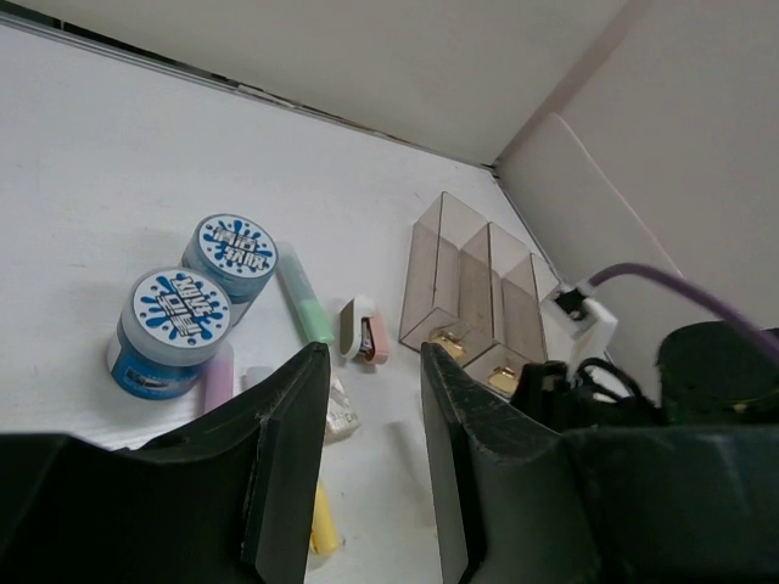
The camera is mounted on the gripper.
Fingertips to the pink stapler, what's the distance? Round it. Reply in plain English.
That's about 0.29 metres.
Is the green highlighter @ (318, 329) at a distance of less than 0.54 metres from the tips of the gripper fingers? Answer yes or no.
yes
Need the left-right offset of the yellow highlighter @ (325, 542) wrt the fingertips. Round it. Reply in plain English.
From here, 0.04 metres left.
